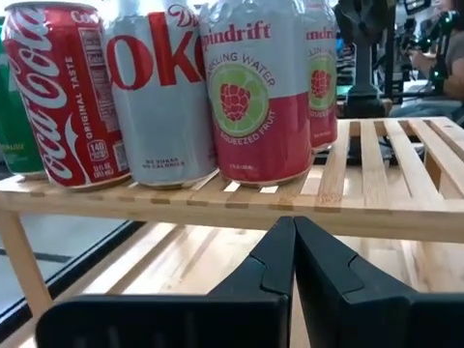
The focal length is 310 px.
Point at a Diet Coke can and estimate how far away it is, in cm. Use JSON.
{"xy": [152, 38], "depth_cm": 17.7}
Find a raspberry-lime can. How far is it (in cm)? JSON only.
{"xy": [252, 33], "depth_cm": 16.8}
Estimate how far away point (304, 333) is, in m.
0.299
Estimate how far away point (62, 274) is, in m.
0.396
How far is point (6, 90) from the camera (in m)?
0.231
